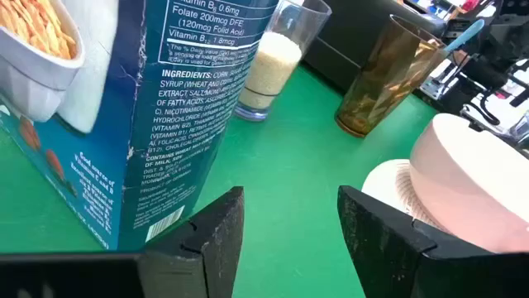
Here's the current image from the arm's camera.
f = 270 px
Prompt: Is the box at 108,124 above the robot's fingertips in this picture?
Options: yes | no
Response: yes

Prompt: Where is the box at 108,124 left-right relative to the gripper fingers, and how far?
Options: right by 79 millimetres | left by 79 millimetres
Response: left by 79 millimetres

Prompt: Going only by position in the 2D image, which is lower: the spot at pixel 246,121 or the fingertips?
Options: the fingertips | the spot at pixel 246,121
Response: the fingertips

